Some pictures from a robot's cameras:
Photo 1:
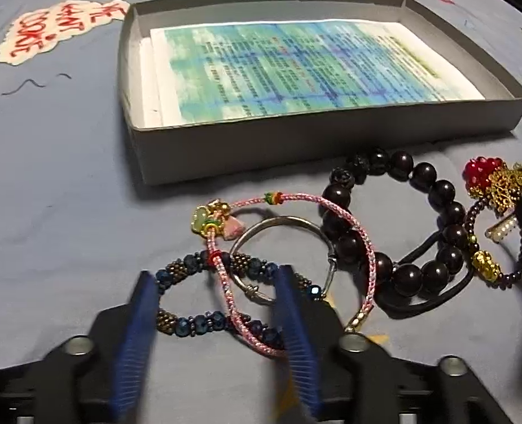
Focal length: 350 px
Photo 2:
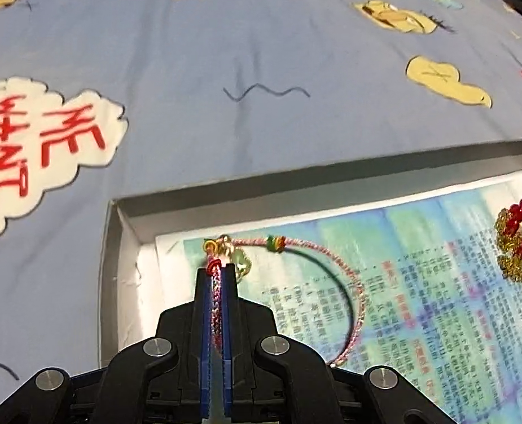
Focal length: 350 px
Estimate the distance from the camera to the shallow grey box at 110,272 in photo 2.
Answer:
Around 4.5 inches.
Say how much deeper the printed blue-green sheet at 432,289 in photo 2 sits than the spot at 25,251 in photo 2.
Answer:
Around 1.0 inches.
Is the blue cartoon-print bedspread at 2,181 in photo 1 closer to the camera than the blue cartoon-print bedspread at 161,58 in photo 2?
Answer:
Yep.
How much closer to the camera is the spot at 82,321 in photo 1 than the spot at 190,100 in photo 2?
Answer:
3.4 inches.
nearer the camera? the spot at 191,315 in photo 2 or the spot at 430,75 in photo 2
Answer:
The spot at 191,315 in photo 2.
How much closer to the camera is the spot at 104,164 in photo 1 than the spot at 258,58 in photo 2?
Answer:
2.7 inches.
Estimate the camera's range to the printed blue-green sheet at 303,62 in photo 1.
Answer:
Around 10.0 inches.
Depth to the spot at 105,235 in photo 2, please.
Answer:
Around 4.5 inches.
